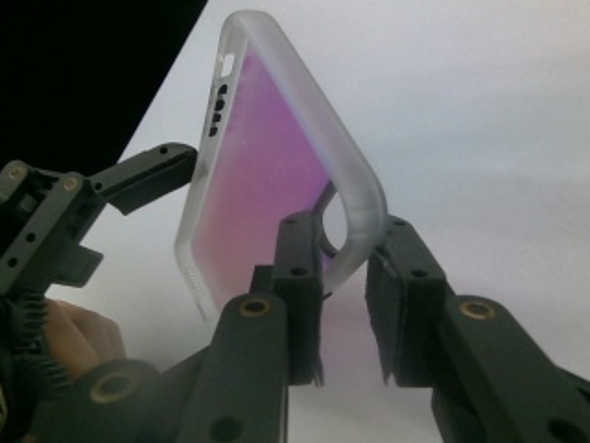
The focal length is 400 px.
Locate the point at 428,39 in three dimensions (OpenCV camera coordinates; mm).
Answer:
(82, -111, 242)

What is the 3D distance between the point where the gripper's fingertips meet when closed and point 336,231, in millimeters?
99

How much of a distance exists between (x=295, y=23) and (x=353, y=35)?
0.080 meters

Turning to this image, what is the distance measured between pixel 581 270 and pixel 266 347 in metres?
0.141

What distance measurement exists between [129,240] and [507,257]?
32.5 centimetres

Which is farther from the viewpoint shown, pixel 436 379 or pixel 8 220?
pixel 8 220

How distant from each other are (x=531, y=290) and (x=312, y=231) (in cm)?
11.0

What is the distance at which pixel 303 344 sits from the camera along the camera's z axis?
0.078 m

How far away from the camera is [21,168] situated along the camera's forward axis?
151 millimetres

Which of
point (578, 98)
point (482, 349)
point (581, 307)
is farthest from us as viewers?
point (578, 98)

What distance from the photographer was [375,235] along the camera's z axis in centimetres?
8.9

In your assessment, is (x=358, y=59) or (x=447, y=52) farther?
(x=358, y=59)

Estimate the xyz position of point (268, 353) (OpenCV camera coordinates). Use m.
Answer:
(-0.004, 0.020, 0.060)

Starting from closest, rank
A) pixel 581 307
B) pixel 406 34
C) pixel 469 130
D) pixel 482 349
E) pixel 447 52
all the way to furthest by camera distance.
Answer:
1. pixel 482 349
2. pixel 581 307
3. pixel 469 130
4. pixel 447 52
5. pixel 406 34

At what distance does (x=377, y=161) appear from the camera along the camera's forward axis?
0.229 meters

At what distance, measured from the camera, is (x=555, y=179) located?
164 mm

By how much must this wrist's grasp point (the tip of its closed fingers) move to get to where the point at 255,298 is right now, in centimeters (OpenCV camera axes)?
(-1.9, 0.6, -3.7)

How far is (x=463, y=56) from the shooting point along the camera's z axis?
220mm

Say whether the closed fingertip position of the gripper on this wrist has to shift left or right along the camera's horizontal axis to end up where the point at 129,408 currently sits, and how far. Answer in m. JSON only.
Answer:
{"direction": "left", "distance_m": 0.033}

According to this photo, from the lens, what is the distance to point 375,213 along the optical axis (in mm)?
87

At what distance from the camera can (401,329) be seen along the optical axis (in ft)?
0.246

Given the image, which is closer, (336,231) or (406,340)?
(406,340)

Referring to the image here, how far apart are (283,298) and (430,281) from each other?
0.028 metres

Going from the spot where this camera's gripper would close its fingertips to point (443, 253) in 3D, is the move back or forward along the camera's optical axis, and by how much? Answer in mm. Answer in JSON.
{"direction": "forward", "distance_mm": 71}

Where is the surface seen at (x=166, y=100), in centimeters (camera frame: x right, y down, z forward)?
(-14.6, -13.8, 45.9)

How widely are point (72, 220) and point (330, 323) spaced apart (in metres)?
0.128

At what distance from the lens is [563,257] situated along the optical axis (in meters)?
0.152
